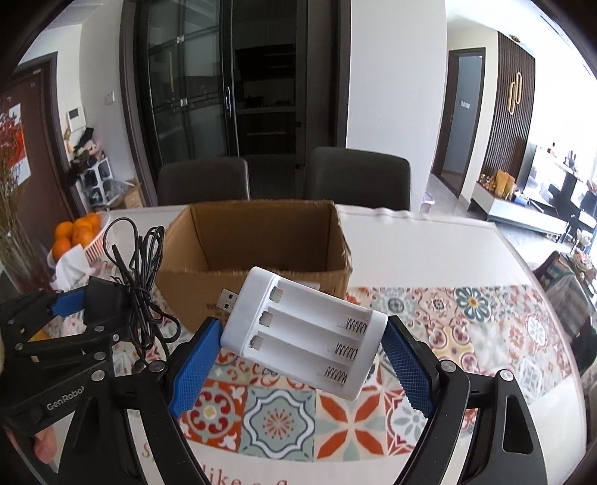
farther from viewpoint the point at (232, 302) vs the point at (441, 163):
The point at (441, 163)
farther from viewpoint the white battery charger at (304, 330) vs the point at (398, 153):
The point at (398, 153)
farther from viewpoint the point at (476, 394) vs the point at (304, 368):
The point at (304, 368)
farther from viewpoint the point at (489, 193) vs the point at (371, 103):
The point at (489, 193)
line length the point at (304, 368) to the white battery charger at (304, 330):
1.9 centimeters
